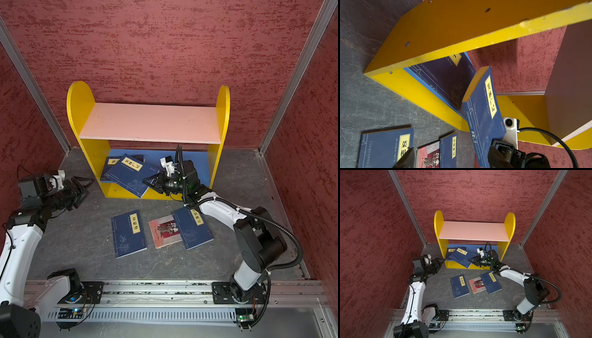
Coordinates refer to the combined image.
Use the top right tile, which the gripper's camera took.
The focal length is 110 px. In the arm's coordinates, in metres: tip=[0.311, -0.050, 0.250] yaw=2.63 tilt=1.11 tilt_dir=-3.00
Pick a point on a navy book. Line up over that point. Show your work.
Navy book: pixel (483, 116)
Where the gripper would land: (352, 126)
Gap right in the image ≈ 0.131 m
Gap up in the image ≈ 0.020 m
Image right, in the arm's axes = (cos(yaw), sin(yaw)) = (cos(2.63), sin(2.63)) = (-0.872, 0.490)
Image up, in the arm's axes = (-sin(yaw), cos(yaw)) = (-0.490, -0.872)
Move = gap right · image right + gap up · image up = 0.131 · (-0.872, 0.490) + 0.020 · (-0.490, -0.872) = (-0.124, 0.047) m
Target = tip + move = (0.311, -0.050) + (-0.124, 0.047) = (0.187, -0.003) m
Length of the move = √((-0.124)² + 0.047²) = 0.133 m
Lined up already (within 0.02 m)? 0.133 ≥ 0.02, so no
